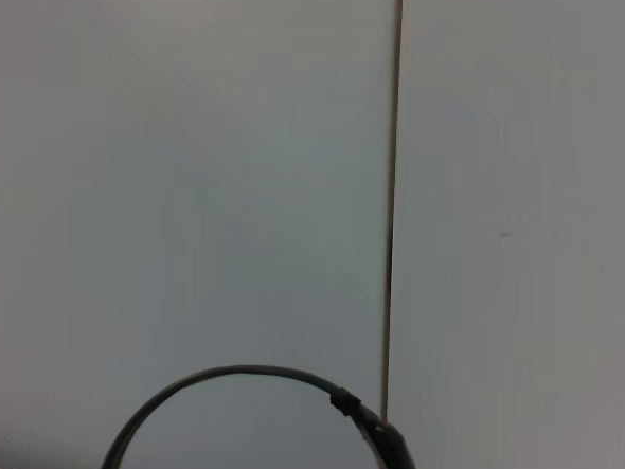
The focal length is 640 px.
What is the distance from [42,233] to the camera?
0.56 meters

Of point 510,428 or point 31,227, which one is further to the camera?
point 31,227

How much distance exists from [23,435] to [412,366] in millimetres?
352

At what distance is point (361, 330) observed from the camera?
0.46 m

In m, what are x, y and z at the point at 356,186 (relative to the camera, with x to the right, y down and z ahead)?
(0.032, -0.035, 0.465)

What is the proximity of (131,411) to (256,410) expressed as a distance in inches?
4.52

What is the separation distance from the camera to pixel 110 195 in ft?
1.77

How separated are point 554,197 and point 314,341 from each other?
196 mm

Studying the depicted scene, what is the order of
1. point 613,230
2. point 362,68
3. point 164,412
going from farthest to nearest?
1. point 164,412
2. point 362,68
3. point 613,230

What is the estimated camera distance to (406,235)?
450 millimetres

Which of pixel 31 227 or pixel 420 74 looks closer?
pixel 420 74

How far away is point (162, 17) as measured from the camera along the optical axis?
20.51 inches

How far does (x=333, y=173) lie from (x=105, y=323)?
23.5 cm

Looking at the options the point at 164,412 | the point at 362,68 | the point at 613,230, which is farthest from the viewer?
the point at 164,412

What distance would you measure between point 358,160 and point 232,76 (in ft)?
0.40

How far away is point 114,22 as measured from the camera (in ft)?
1.76

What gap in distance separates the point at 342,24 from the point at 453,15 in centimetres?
8.0

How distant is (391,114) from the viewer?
45.5cm

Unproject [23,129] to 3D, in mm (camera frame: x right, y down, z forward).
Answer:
(-251, -91, 567)

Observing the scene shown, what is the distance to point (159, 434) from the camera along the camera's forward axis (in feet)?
1.72

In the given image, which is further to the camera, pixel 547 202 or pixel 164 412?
pixel 164 412

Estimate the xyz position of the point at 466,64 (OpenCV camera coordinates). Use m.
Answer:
(0.104, -0.115, 0.436)

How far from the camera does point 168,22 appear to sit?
519 millimetres
